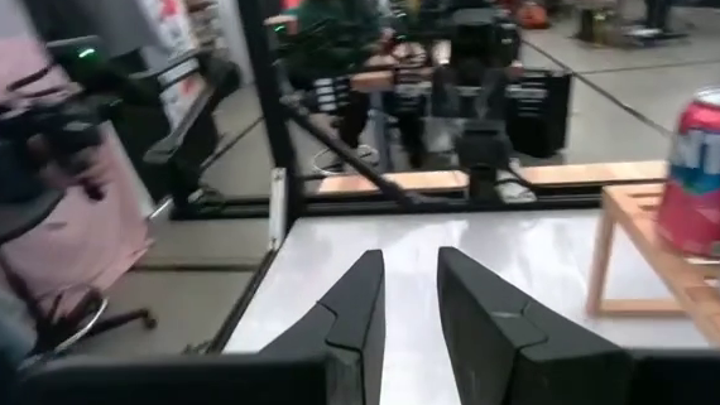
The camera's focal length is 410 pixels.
- pixel [90, 227] depth value: 7.7 feet
- deeper of pixel [182, 172] and pixel [630, 32]: pixel [630, 32]
- pixel [49, 28] depth beyond pixel [651, 206]: 5.5 feet
- estimated 3D distance, pixel [49, 28] to pixel [90, 227]: 3.4 feet
